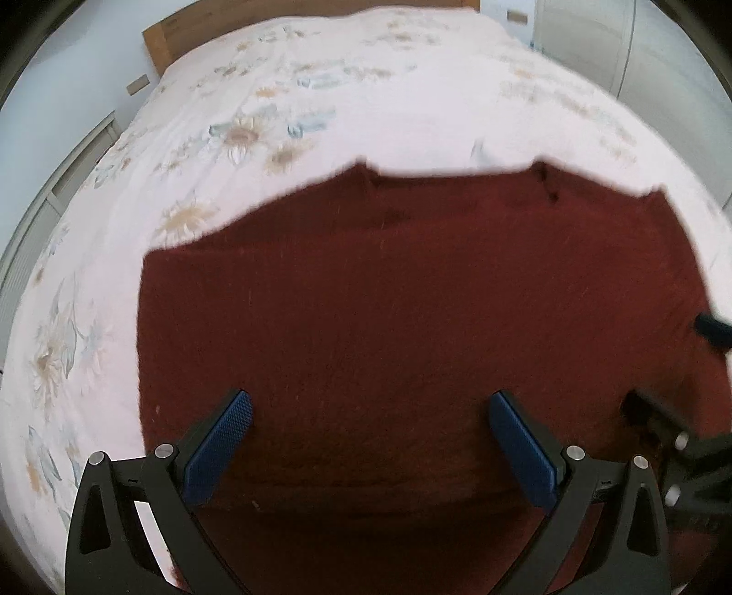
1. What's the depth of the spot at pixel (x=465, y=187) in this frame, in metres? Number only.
0.159
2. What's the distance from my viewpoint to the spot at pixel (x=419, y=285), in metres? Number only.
0.128
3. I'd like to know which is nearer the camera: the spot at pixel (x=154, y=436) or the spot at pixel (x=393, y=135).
spot at pixel (x=154, y=436)
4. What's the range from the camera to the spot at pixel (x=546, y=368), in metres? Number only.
0.107
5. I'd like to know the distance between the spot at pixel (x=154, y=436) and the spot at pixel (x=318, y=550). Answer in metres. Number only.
0.103
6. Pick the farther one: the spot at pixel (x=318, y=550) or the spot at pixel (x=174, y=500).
spot at pixel (x=318, y=550)
